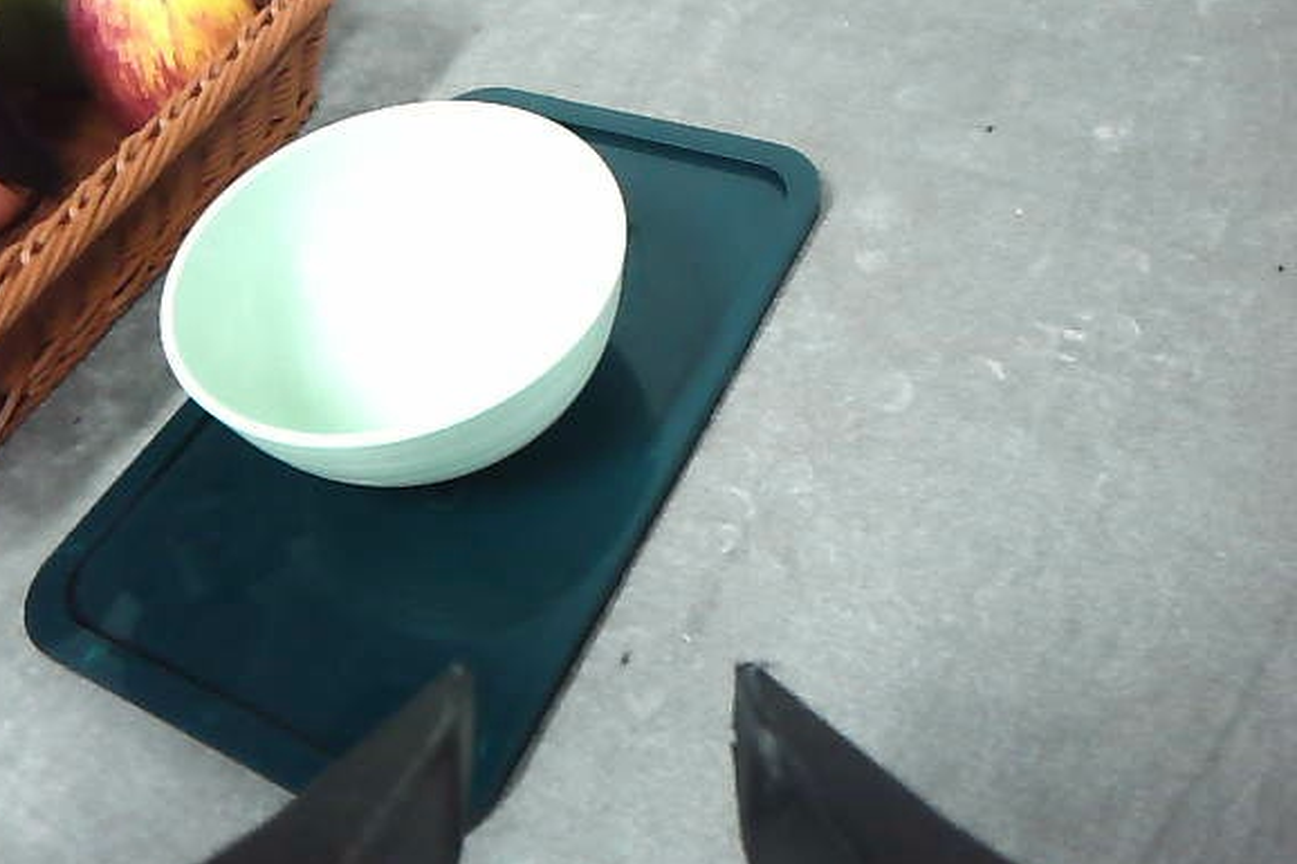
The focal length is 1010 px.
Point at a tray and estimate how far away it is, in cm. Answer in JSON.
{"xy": [268, 604], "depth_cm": 29.7}
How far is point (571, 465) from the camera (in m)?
0.310
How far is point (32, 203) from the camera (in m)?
0.411
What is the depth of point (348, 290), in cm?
33.6
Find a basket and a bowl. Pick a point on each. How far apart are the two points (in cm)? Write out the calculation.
Basket: at (63, 274), depth ≈ 34.1 cm
Bowl: at (391, 301), depth ≈ 33.9 cm
Offset across the image ≈ 11.0 cm
Depth offset = 34.1 - 33.9 = 0.2 cm
Distance = √(offset across the image² + depth offset²) = √(11.0² + 0.2²) = 11.0 cm
